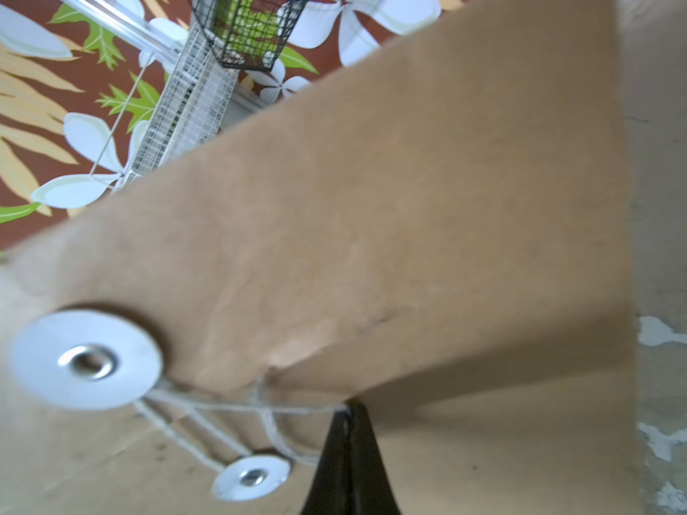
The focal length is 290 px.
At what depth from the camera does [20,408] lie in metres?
0.07

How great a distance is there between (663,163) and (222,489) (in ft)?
1.20

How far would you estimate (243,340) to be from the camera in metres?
0.07

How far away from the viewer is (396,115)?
2.01 inches

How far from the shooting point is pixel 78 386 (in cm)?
6.7

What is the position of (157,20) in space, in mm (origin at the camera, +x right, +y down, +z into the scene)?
(-343, -409, 538)

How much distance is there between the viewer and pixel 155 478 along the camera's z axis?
0.316 ft

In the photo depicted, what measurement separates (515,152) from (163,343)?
0.275ft

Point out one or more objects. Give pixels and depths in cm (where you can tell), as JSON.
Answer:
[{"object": "flap disc", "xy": [86, 358], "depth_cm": 6.6}, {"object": "string", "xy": [236, 408]}]

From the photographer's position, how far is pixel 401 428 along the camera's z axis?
0.10 metres

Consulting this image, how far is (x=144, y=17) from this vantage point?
0.54m

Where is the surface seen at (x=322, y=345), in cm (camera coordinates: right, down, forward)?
(-0.5, 2.1, 7.3)

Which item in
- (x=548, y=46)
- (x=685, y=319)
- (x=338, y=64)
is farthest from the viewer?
(x=338, y=64)

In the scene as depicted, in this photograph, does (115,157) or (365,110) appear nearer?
(365,110)

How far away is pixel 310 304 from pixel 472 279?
3.7 cm

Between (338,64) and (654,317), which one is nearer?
(654,317)

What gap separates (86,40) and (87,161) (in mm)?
207

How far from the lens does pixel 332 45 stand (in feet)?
1.62
